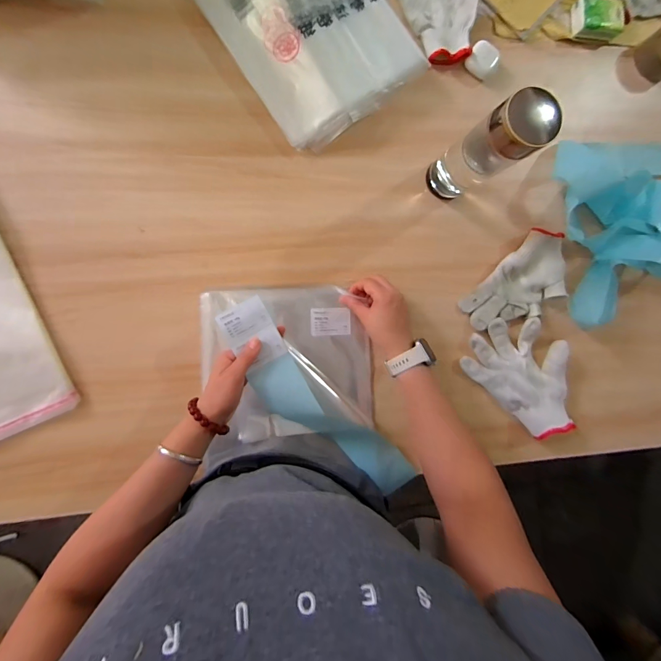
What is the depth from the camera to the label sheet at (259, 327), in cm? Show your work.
Edges: (234, 305), (265, 363)
True size across the view ≈ 8.2 cm
Size in the image = √((265 − 234)² + (363 − 305)²) = 66 px
Focal length ≈ 340 px
Depth = focal length × true size ÷ size in the image = 340 × 8.2 ÷ 66 = 42.2 cm
